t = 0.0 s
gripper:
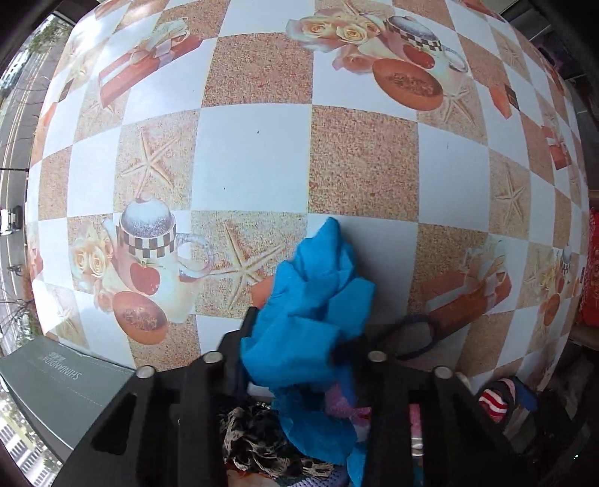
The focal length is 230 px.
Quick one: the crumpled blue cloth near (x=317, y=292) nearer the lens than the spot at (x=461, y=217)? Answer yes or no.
Yes.
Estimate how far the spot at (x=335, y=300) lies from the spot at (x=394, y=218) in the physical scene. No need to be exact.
The spot at (x=394, y=218) and the spot at (x=335, y=300) are 0.06 metres apart.
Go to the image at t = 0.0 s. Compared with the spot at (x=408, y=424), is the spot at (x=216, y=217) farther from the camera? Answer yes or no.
Yes.
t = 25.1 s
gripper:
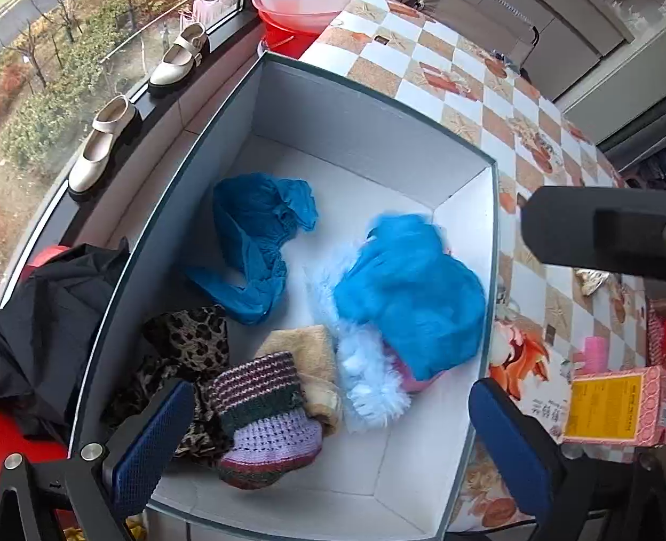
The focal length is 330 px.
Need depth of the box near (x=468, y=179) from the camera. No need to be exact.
From the lens, the box near (x=468, y=179) is about 0.27 metres away.
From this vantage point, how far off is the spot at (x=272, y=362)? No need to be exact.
The distance between the lens and the spot at (x=272, y=362) is 0.17 metres.
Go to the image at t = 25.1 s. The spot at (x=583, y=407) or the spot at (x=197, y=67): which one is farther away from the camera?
Comparing the spot at (x=583, y=407) with the spot at (x=197, y=67), the object at greater depth is the spot at (x=197, y=67).
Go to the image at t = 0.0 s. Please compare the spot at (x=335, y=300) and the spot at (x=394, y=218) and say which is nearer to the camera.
When the spot at (x=335, y=300) and the spot at (x=394, y=218) are compared by distance to the camera, the closer is the spot at (x=335, y=300).
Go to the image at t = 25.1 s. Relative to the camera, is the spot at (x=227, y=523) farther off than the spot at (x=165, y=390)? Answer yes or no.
Yes.
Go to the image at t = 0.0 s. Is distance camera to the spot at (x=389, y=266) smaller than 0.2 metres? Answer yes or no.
Yes.
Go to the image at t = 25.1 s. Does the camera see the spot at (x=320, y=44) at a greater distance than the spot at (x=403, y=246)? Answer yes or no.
Yes.
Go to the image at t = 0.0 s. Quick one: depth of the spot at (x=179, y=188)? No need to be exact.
Relative to the camera, the spot at (x=179, y=188) sits at a depth of 0.12 metres.
